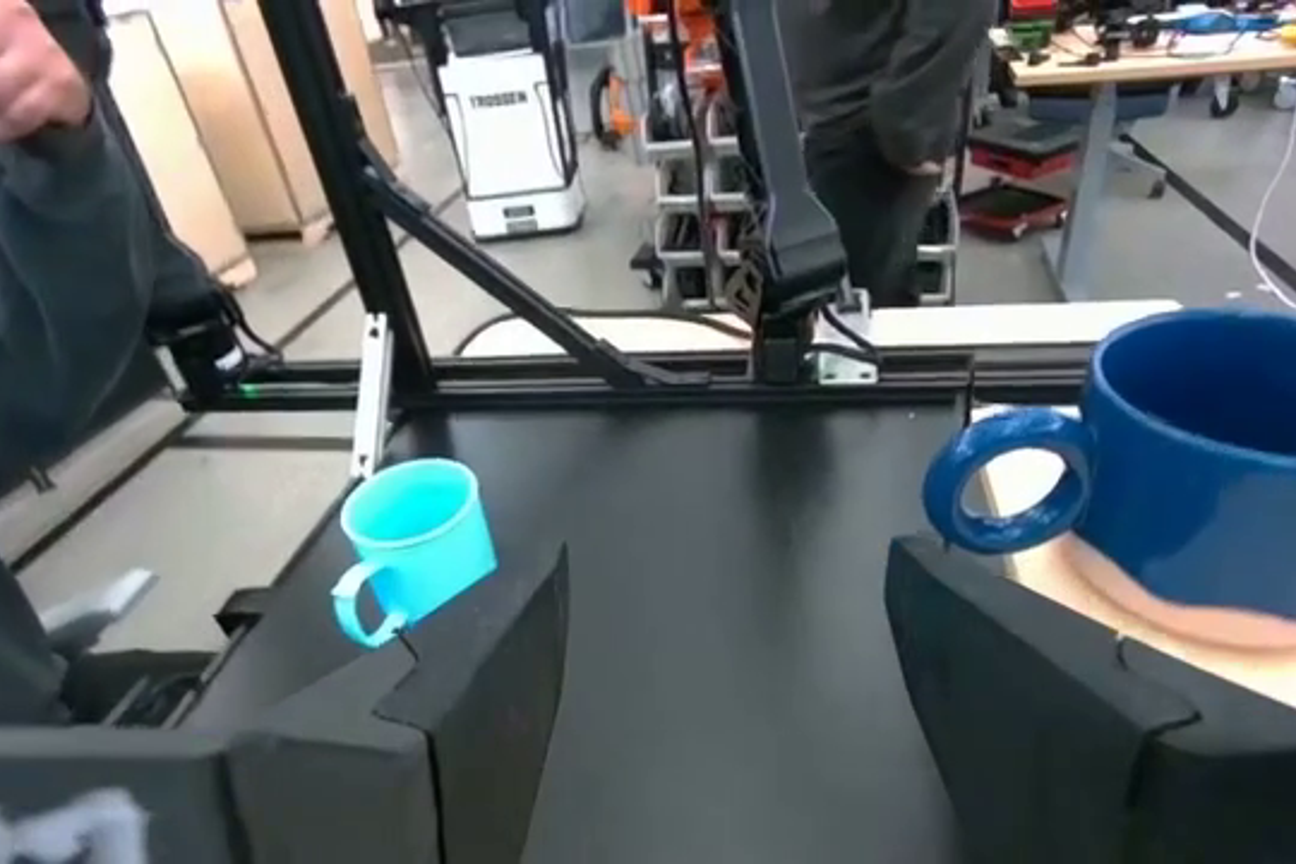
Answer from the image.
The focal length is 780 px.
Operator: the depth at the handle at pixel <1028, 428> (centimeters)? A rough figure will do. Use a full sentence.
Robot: The camera sees the handle at pixel <1028, 428> at a depth of 27cm.
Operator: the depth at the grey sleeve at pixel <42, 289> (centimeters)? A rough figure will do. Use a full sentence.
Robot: The camera sees the grey sleeve at pixel <42, 289> at a depth of 50cm.
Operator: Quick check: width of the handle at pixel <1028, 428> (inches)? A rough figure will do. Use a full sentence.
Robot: The handle at pixel <1028, 428> has a width of 2in.
